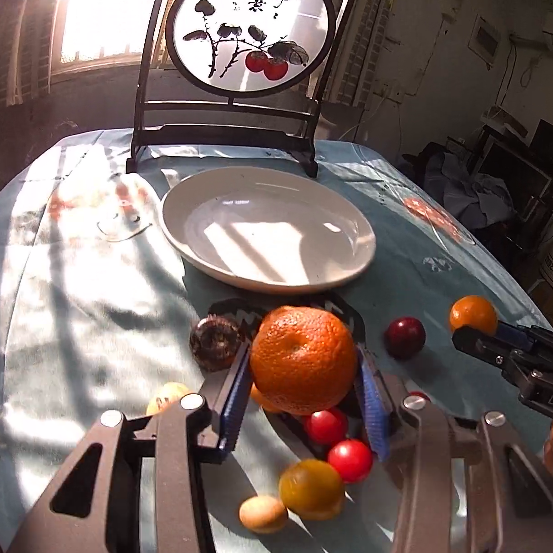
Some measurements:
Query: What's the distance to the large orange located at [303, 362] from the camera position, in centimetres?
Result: about 9.6 cm
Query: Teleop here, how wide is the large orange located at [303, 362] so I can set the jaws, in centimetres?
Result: about 4.1 cm
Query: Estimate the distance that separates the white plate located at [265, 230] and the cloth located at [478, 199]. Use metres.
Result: about 1.079 m
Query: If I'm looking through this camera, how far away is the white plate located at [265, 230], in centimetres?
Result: about 33.3 cm
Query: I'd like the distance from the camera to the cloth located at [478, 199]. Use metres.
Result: about 1.000 m
